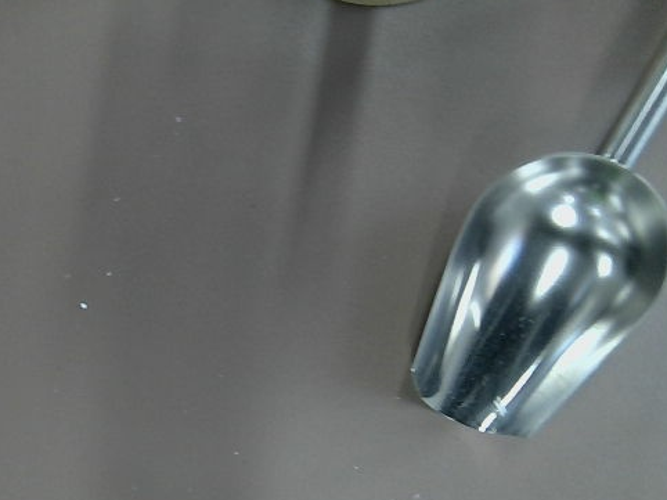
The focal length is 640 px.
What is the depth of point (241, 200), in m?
0.36
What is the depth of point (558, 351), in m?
0.32
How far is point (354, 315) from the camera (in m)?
0.35
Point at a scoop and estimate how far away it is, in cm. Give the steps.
Location: (556, 265)
Endpoints: (514, 170), (655, 297)
Size in the image = √((655 − 514)² + (297 − 170)²) = 190 px
Real size ≈ 9.0 cm
Distance = focal length × real size ÷ size in the image = 640 × 9.0 ÷ 190 = 30.3 cm
